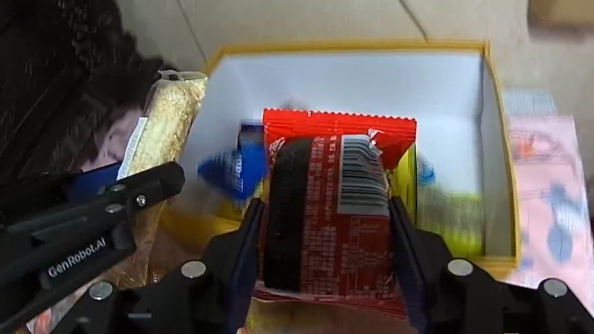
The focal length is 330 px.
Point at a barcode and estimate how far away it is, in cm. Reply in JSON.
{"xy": [363, 194], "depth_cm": 10.9}
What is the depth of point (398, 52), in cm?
34.2
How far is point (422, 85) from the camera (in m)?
0.367
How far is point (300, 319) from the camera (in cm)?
25.0
